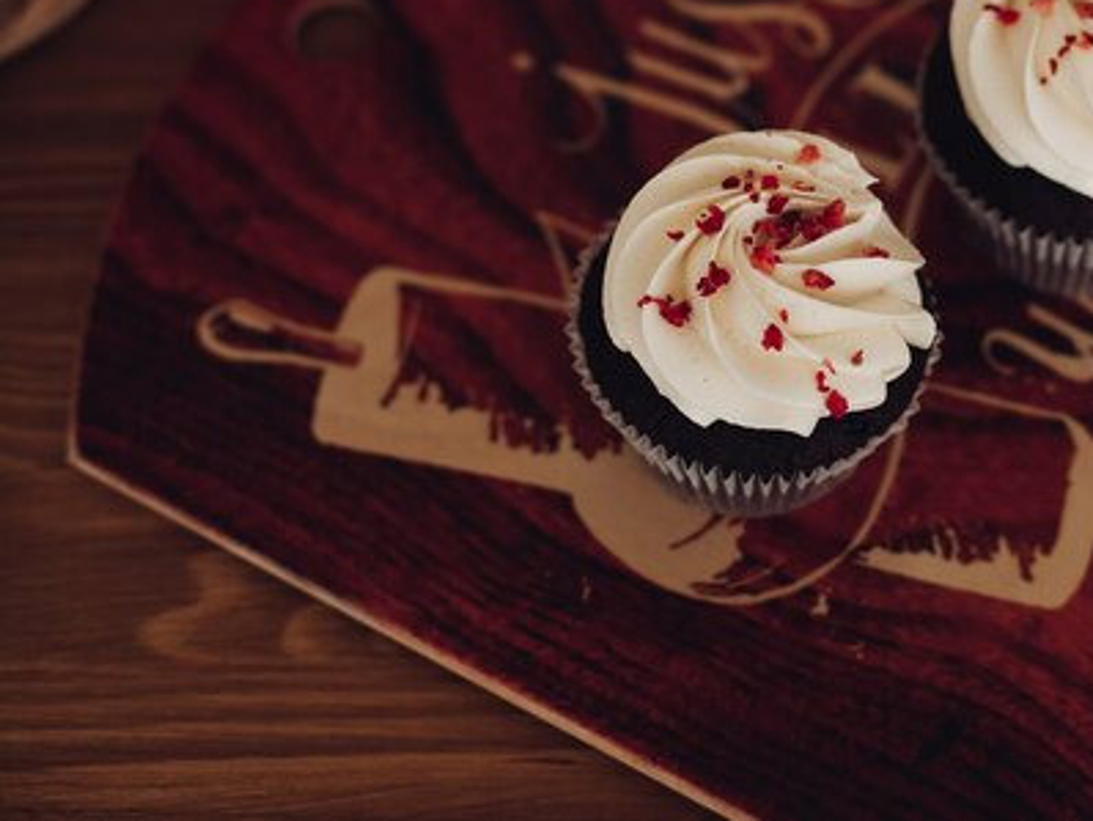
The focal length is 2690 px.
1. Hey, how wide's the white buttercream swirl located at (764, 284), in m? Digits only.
0.060
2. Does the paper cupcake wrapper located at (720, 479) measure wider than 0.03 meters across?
Yes.
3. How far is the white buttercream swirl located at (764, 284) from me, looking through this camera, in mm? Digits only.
477
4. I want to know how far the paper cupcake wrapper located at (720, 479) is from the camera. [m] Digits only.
0.492
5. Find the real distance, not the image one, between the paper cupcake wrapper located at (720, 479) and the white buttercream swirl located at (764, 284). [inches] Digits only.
1.6
